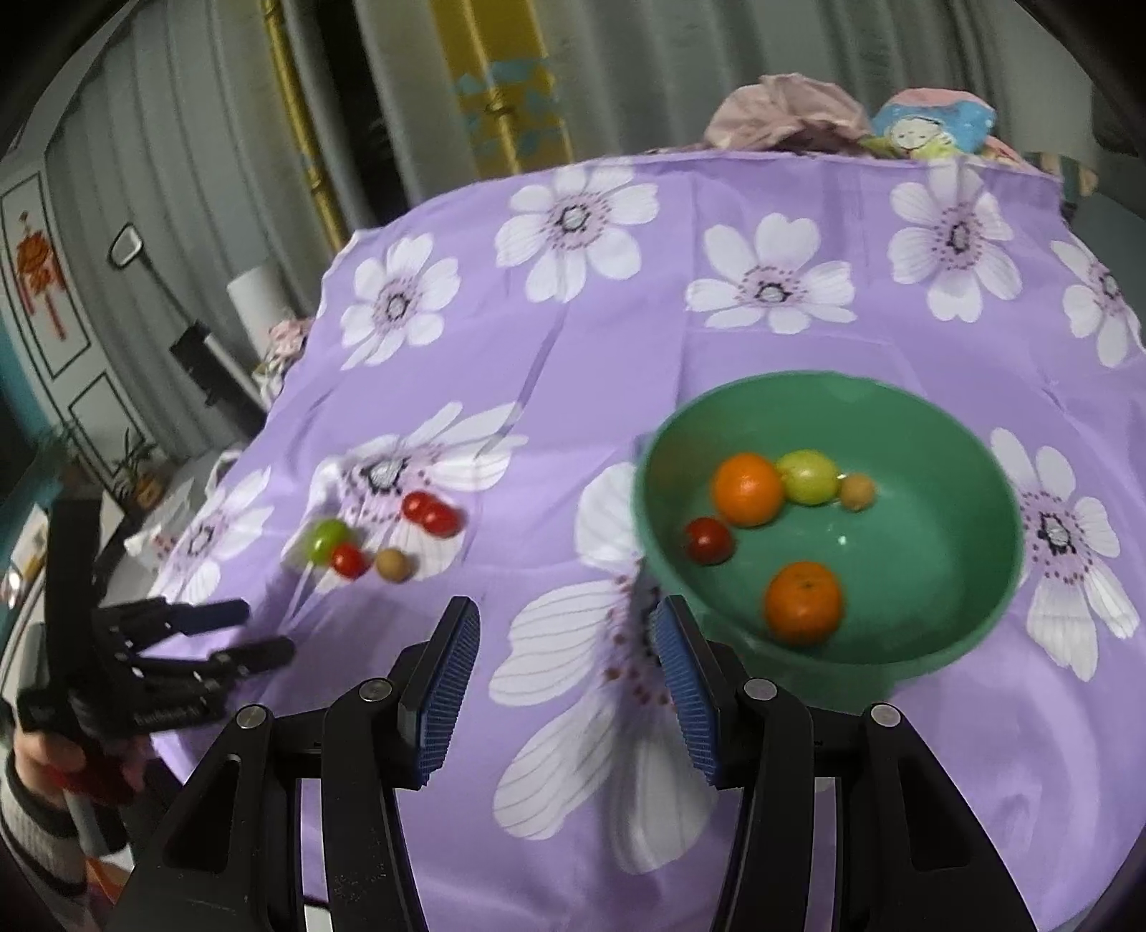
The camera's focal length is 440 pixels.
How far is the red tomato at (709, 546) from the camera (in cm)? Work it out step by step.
True size ≈ 2.7 cm
Edges: (709, 516), (710, 564)
Size in pixels = √((710 - 709)² + (564 - 516)²) = 48 px
Depth = focal length · true size / size in pixels = 440 · 2.7 / 48 = 24.8 cm
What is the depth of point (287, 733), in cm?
6.3
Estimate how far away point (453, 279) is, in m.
0.597
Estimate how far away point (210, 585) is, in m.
0.327
